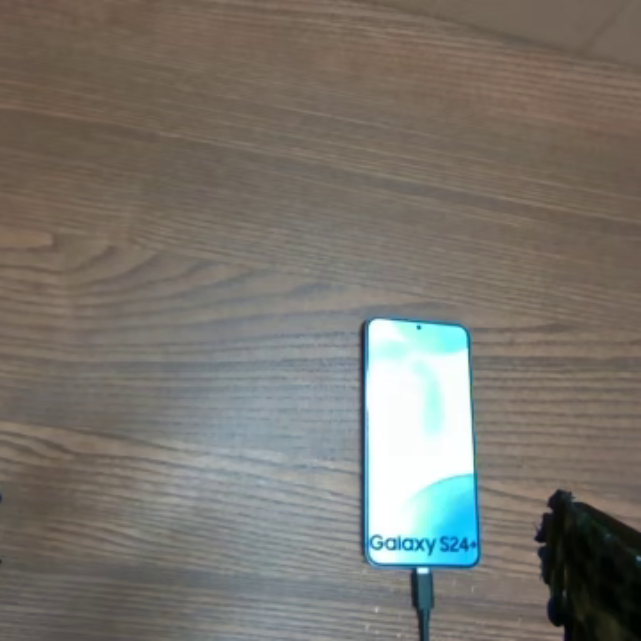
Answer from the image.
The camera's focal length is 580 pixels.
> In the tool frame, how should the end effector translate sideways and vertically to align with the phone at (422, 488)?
It's 0.093 meters to the right and 0.183 meters down in the gripper's frame.
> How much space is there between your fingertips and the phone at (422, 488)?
About 0.295 meters straight-line.
